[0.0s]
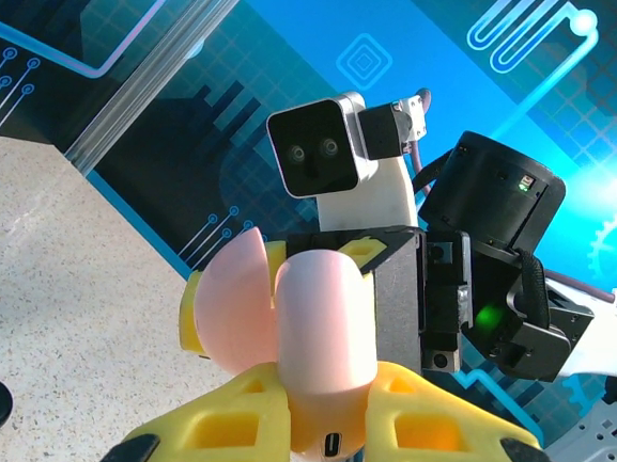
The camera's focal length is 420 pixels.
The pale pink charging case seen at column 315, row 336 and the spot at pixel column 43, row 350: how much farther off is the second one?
311mm
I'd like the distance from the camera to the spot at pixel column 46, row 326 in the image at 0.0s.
414mm
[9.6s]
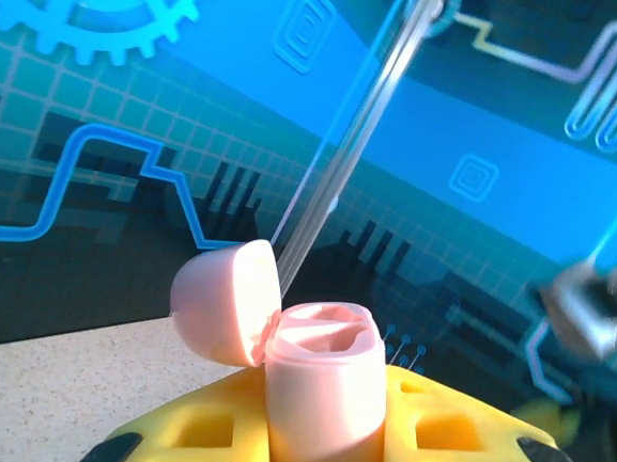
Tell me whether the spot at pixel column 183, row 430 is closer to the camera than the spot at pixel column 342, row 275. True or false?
True
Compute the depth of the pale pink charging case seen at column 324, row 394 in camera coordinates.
60mm
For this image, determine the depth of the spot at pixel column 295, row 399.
61mm
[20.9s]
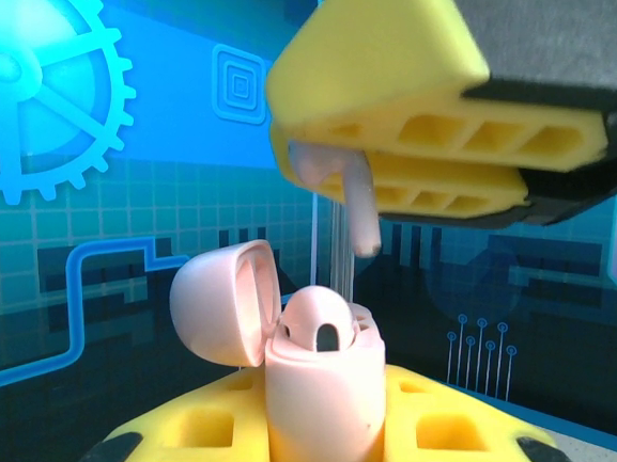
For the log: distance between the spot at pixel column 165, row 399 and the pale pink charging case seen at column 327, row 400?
653mm
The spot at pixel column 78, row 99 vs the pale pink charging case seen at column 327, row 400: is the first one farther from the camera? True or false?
True
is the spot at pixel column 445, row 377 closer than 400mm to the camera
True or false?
False
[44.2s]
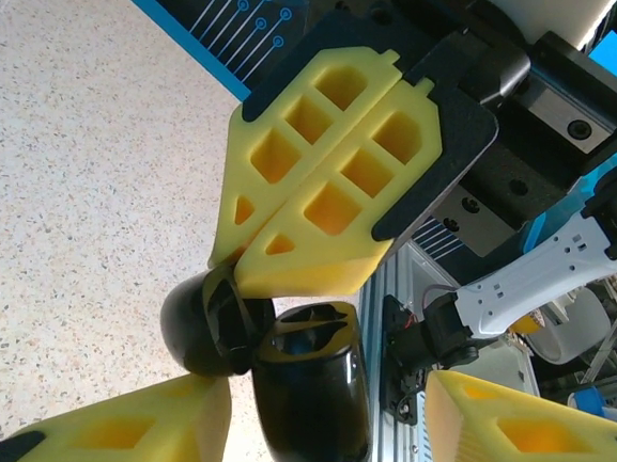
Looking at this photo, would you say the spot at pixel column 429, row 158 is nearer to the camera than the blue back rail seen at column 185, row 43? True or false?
True
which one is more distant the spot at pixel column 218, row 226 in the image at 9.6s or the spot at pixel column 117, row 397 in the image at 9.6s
The spot at pixel column 218, row 226 in the image at 9.6s
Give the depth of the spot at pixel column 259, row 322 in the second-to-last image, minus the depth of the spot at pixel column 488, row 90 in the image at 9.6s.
-710mm
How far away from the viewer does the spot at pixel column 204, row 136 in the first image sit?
758mm
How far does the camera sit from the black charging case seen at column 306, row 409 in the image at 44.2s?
71mm
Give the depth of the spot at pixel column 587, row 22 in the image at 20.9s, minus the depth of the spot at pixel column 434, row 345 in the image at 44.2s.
-489mm
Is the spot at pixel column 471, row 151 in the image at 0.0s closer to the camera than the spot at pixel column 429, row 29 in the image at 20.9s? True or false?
False
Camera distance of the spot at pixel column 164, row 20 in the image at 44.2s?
654mm
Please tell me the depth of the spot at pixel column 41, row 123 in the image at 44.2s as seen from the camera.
401mm
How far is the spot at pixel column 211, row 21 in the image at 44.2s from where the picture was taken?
669mm
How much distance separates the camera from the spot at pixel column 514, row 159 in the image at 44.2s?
120mm
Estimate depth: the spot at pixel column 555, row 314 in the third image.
677mm
